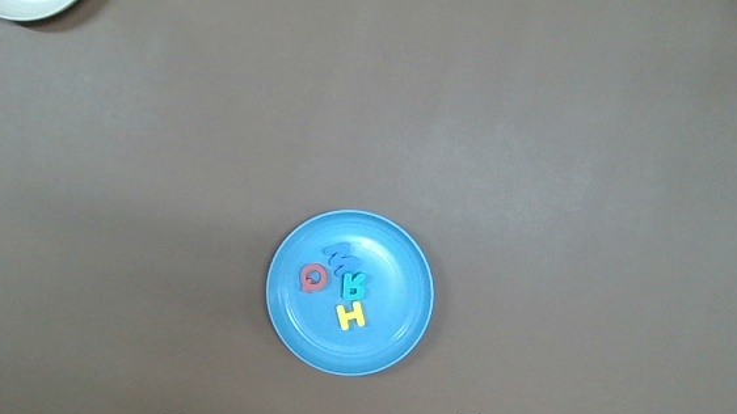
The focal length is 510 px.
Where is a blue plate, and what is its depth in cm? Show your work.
Location: (349, 281)
Edge pixels: (266, 293), (433, 293)
Apparent size = 433 - 266 = 167 px
Physical size ≈ 19.8 cm
Depth = focal length × physical size / apparent size = 510 × 19.8 / 167 = 60.5 cm
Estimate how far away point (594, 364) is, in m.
0.611
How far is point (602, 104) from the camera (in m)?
0.592
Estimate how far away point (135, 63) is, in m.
0.620
